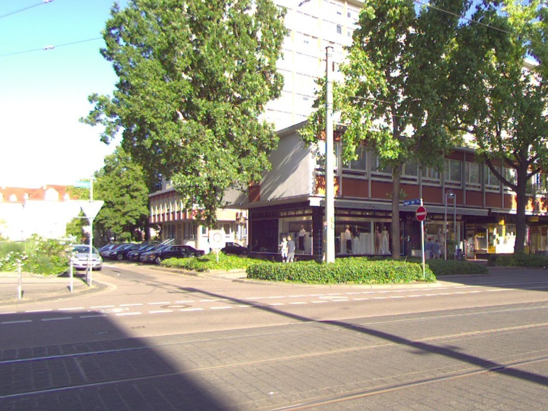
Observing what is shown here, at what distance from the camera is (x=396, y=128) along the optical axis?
979 inches

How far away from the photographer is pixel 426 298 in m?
13.3

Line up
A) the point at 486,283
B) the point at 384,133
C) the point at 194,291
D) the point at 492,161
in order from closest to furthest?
the point at 194,291 → the point at 486,283 → the point at 384,133 → the point at 492,161

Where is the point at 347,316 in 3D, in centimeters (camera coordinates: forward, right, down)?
(1042, 162, 236)

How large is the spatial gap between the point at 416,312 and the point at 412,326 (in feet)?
8.56

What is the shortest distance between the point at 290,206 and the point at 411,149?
9856 mm

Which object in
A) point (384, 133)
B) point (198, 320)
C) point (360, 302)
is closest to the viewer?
point (198, 320)

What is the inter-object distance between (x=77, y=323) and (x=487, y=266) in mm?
21967

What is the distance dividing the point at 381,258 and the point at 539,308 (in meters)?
12.4

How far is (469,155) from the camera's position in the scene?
114 feet

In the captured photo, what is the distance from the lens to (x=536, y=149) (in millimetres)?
26420

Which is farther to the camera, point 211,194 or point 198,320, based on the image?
point 211,194

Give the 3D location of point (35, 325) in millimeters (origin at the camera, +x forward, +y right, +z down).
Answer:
(10012, -4867, 2375)

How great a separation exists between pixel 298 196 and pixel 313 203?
106 cm

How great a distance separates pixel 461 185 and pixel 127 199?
191ft

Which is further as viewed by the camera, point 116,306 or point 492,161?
point 492,161

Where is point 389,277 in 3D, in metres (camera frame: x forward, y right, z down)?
(18.61, 4.60, 2.73)

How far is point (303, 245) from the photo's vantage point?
3199cm

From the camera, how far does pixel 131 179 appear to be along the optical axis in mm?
78741

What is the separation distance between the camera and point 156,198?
6952 cm

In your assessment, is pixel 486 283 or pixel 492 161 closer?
pixel 486 283

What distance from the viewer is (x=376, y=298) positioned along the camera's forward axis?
44.2 feet

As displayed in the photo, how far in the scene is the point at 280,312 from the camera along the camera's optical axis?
10.9 m
